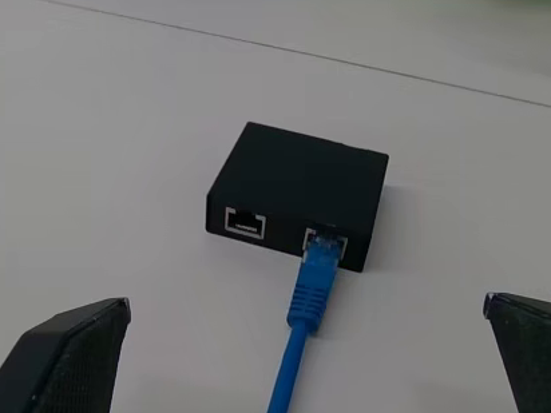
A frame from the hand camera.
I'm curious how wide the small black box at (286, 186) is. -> 5.2 cm.
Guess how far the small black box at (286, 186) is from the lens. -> 17.4 cm.
